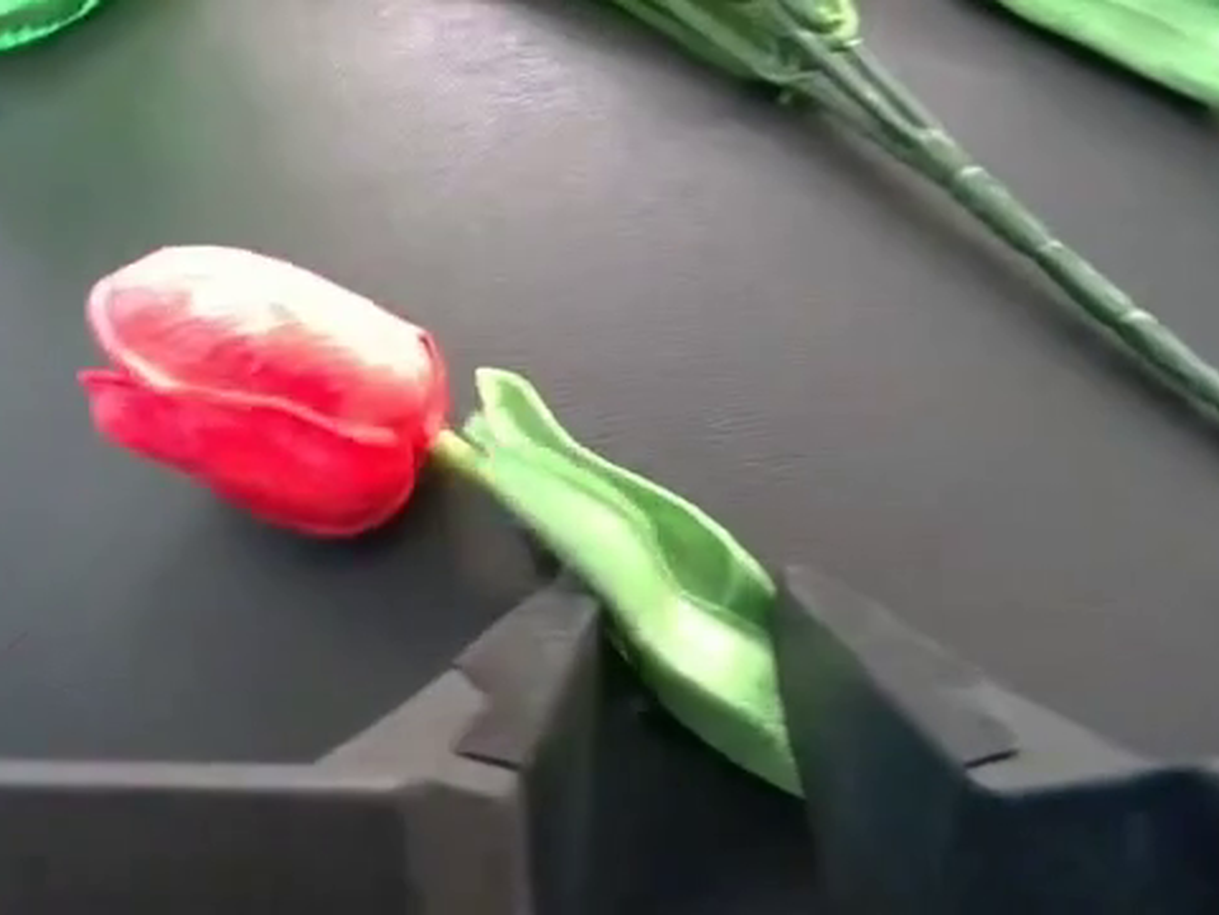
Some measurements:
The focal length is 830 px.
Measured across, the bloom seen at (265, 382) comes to 0.030 meters.
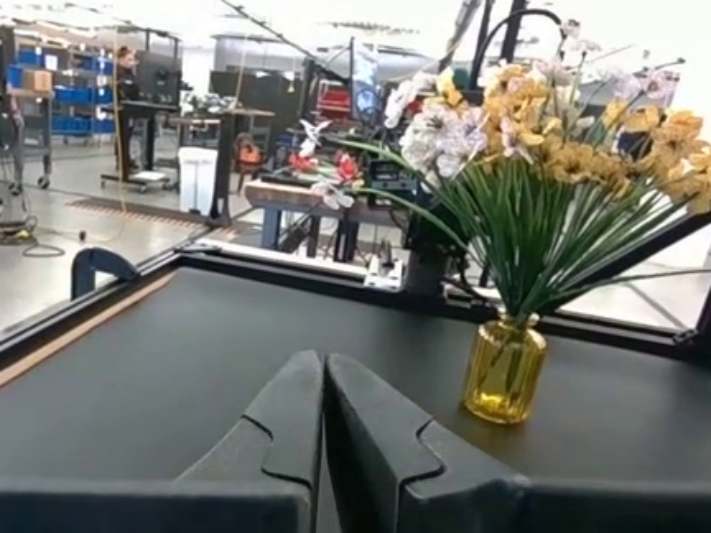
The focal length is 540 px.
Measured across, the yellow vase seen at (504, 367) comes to 0.060 meters.
